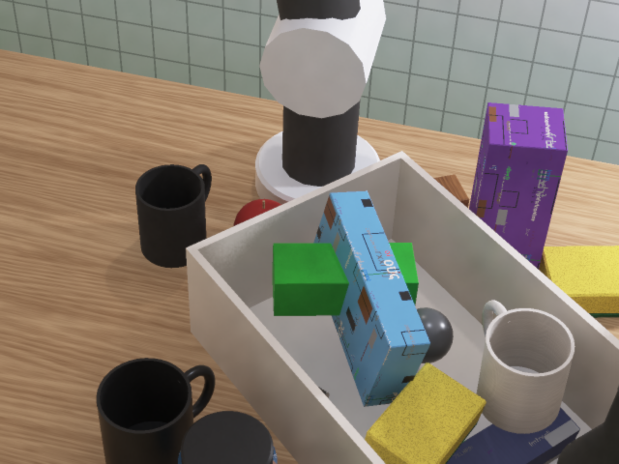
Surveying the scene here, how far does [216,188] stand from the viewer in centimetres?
132.6

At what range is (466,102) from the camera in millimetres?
1597

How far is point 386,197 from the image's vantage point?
1.218m

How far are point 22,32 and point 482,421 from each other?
38.56 inches

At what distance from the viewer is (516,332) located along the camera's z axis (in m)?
1.048

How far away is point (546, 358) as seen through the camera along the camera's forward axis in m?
1.058

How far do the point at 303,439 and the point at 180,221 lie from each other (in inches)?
11.16

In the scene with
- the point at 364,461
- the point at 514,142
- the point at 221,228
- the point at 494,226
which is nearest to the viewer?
the point at 364,461

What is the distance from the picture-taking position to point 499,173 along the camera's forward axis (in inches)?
44.45

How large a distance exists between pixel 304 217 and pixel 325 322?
0.367 ft

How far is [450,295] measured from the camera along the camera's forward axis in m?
1.214

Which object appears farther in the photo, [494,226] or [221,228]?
[221,228]

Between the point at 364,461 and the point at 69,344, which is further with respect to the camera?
the point at 69,344

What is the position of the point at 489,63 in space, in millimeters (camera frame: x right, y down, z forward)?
(241, -226, 1544)

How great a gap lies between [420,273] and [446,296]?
41 mm

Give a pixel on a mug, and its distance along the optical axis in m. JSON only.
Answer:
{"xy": [176, 223], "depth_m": 1.189}

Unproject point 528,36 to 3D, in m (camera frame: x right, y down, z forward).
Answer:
(0.285, -0.254, 1.501)

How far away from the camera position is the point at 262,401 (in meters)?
1.075
